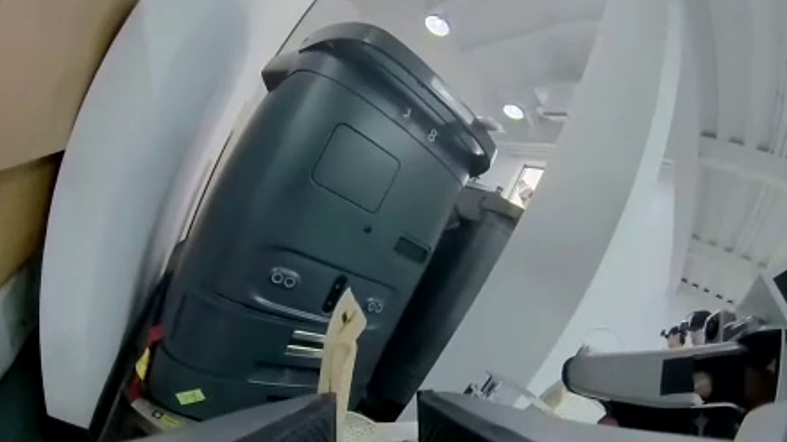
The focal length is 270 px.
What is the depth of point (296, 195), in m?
0.459
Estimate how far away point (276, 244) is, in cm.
47.2
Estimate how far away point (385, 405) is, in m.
0.956
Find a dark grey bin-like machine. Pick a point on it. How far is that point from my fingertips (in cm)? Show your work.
Where the fingertips would meet: at (397, 384), depth ≈ 11.0 cm
Dark grey bin-like machine: at (328, 229), depth ≈ 50.7 cm
Forward = object depth - fingertip depth = 50.7 - 11.0 = 39.7 cm
Right of the fingertips ≈ -10.4 cm
Down from the fingertips ≈ -11.2 cm
Total distance = √(forward² + right² + down²) = √(39.7² + (-10.4)² + (-11.2)²) = 42.5 cm
